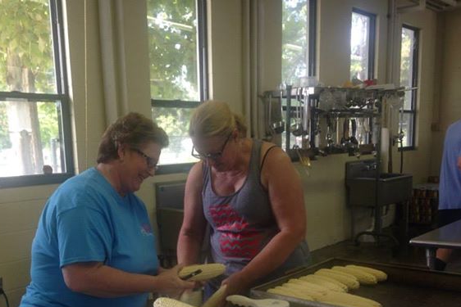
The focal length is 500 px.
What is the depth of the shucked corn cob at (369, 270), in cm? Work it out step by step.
Edges: (349, 264), (385, 280)
True span ≈ 14.5 cm
Span in the image = √((385 - 349)² + (280 - 264)²) = 39 px
Depth = focal length × true span / span in the image = 500 × 14.5 / 39 = 185.9 cm
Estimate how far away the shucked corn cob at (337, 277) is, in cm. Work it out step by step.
Edges: (319, 269), (359, 287)
True span ≈ 15.6 cm
Span in the image = √((359 - 319)² + (287 - 269)²) = 44 px
Depth = focal length × true span / span in the image = 500 × 15.6 / 44 = 177.3 cm
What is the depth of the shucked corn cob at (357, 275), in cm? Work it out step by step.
Edges: (335, 265), (377, 283)
True span ≈ 16.3 cm
Span in the image = √((377 - 335)² + (283 - 265)²) = 46 px
Depth = focal length × true span / span in the image = 500 × 16.3 / 46 = 177.2 cm
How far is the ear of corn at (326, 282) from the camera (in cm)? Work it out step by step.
Edges: (301, 276), (348, 291)
True span ≈ 17.2 cm
Span in the image = √((348 - 301)² + (291 - 276)²) = 49 px
Depth = focal length × true span / span in the image = 500 × 17.2 / 49 = 175.5 cm
